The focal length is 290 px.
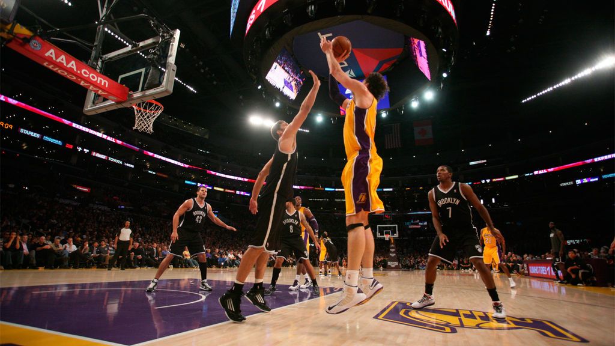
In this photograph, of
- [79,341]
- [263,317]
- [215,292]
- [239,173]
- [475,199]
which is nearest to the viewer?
[79,341]

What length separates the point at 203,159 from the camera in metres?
33.7

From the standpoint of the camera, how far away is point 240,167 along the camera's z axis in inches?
1430

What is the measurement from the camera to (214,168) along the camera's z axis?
113 feet

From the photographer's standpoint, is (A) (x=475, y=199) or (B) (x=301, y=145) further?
(B) (x=301, y=145)

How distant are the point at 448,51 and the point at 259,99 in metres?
16.7

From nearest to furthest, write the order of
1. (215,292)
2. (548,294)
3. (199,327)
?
1. (199,327)
2. (215,292)
3. (548,294)

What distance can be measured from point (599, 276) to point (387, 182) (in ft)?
102

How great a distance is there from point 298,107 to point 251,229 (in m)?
25.2

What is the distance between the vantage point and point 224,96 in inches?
940

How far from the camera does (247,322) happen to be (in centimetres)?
299

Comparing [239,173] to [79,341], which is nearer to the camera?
[79,341]

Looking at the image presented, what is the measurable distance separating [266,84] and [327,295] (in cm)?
811

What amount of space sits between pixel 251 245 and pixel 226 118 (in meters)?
29.4

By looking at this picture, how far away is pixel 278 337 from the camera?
96.5 inches

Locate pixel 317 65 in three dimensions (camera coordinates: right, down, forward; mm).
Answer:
(407, -4407, 12094)

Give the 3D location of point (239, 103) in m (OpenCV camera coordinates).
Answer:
(-5.41, -5.60, 23.56)

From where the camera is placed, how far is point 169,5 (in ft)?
45.7

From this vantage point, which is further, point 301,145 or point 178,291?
point 301,145

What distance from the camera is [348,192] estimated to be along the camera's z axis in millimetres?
2998

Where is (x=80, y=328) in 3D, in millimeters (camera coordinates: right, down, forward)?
(-1897, 1296, 2455)

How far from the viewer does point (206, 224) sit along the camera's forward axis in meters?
29.2

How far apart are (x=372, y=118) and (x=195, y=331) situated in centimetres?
267
